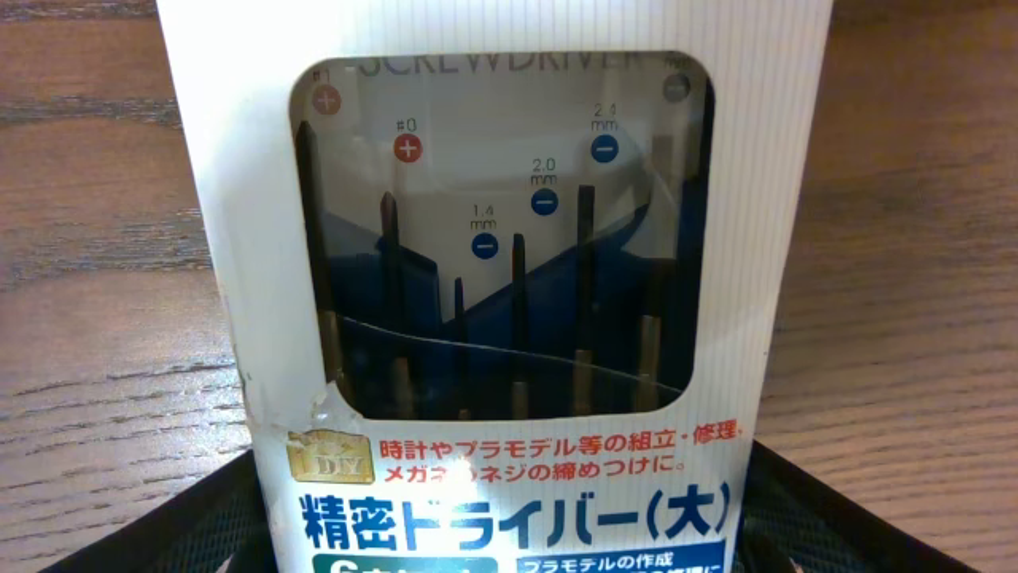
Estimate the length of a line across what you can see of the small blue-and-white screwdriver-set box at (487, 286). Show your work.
True size ≈ 7.2 cm
Endpoints: (220, 286), (778, 286)
Size in pixels = 778 - 220 = 558 px
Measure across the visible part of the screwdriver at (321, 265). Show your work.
True size ≈ 3.5 cm
Endpoints: (301, 123), (340, 394)
Size in pixels = sqrt((340 - 301)^2 + (394 - 123)^2) = 274 px
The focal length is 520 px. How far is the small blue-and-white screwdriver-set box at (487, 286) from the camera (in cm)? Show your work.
Distance = focal length * true size / size in pixels = 520 * 7.2 / 558 = 6.7 cm
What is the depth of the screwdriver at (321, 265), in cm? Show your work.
Distance = focal length * true size / size in pixels = 520 * 3.5 / 274 = 6.6 cm
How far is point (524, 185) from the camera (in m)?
0.067
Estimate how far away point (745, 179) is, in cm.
6.2
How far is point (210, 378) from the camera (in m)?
0.092
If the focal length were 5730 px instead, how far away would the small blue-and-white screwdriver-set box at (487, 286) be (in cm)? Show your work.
Distance = focal length * true size / size in pixels = 5730 * 7.2 / 558 = 73.9 cm
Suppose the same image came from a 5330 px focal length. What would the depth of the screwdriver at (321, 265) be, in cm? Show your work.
Distance = focal length * true size / size in pixels = 5330 * 3.5 / 274 = 68.1 cm
